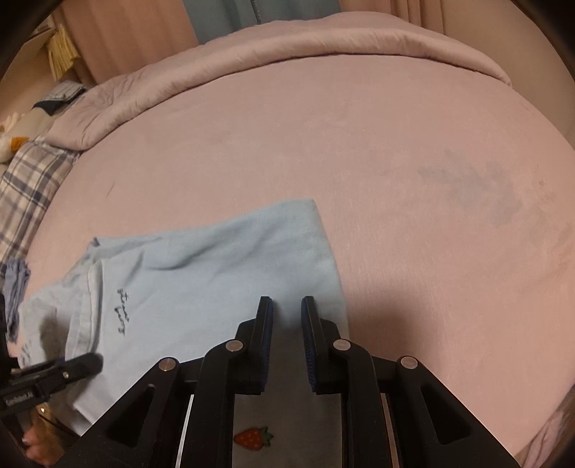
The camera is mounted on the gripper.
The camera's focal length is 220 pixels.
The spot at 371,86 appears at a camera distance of 10.0 in.
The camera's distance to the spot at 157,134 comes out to 12.8 in.
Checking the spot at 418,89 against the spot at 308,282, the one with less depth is the spot at 308,282.
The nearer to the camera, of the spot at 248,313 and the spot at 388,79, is the spot at 248,313.
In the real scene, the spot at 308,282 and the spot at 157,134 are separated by 15.7 in, point to point.
